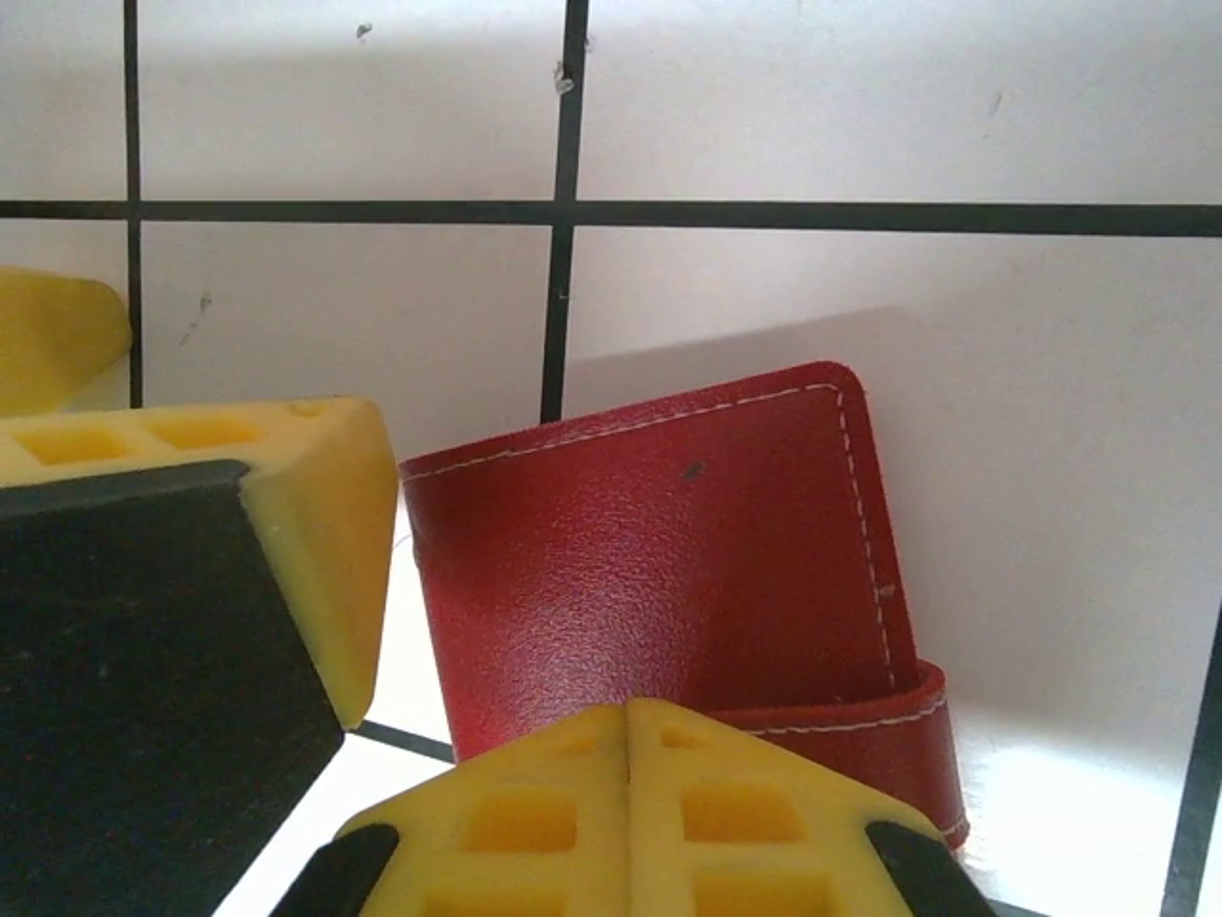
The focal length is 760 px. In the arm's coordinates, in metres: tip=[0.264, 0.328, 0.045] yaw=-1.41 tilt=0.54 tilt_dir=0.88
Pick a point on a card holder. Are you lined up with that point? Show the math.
Card holder: at (669, 574)
Spot straight below the gripper: (666, 700)
Offset right in the image ≈ 0.001 m
Offset up in the image ≈ 0.018 m
Image right, in the arm's axes = (cos(yaw), sin(yaw)) = (cos(-1.41), sin(-1.41)) = (0.160, -0.987)
Image up, in the arm's axes = (-sin(yaw), cos(yaw)) = (0.987, 0.160)
Move = offset right × image right + offset up × image up = 0.001 × (0.160, -0.987) + 0.018 × (0.987, 0.160) = (0.018, 0.002) m
New position = tip + move = (0.264, 0.328) + (0.018, 0.002) = (0.282, 0.330) m
Length of the move = √(0.018² + 0.002²) = 0.018 m
Lined up (within 0.02 m)? 0.018 < 0.02, so yes
